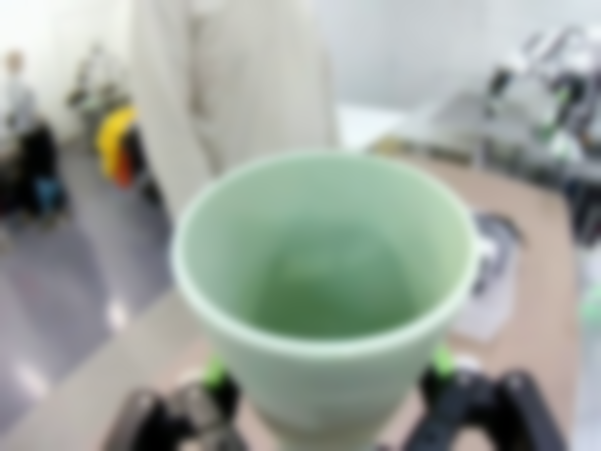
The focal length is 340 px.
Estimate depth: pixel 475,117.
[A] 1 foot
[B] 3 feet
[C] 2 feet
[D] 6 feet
[D] 6 feet
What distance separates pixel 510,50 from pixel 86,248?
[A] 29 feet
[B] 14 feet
[B] 14 feet
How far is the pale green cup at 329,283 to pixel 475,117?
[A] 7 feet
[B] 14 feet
[A] 7 feet
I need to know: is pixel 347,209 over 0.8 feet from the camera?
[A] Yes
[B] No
[B] No
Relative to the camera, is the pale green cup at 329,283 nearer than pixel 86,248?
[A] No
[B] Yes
[B] Yes
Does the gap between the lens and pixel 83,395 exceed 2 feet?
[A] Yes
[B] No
[A] Yes
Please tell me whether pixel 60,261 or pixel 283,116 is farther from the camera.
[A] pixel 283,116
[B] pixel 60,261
[B] pixel 60,261
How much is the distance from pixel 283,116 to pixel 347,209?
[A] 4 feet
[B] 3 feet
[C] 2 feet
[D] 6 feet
[C] 2 feet
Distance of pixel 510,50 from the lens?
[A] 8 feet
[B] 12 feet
[A] 8 feet
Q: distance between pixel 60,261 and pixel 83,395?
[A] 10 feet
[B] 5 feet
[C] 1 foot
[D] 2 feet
[B] 5 feet
